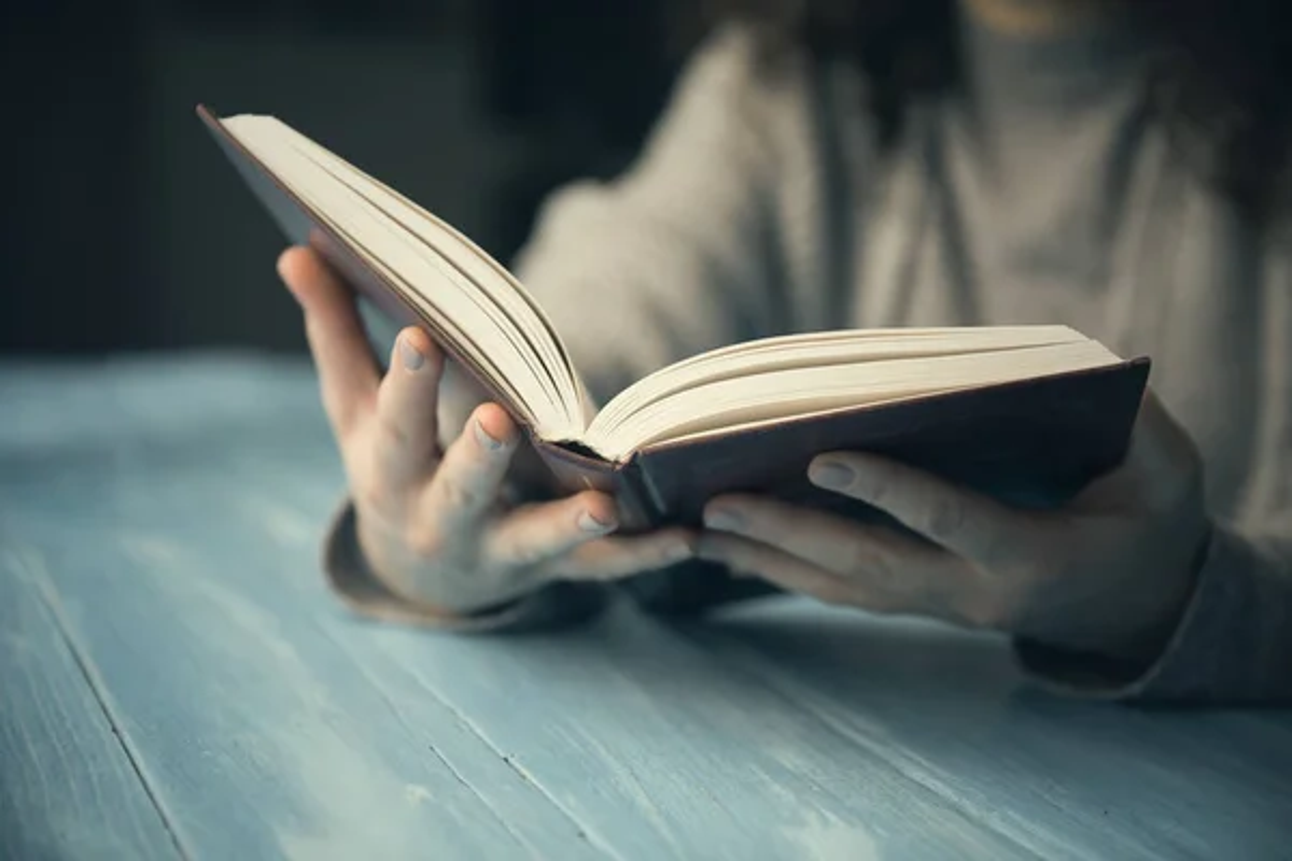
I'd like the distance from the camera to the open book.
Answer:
Approximately 493 millimeters.
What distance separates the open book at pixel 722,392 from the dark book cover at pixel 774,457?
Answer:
approx 24 millimeters
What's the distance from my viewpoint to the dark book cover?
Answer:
Estimated at 503 millimeters.
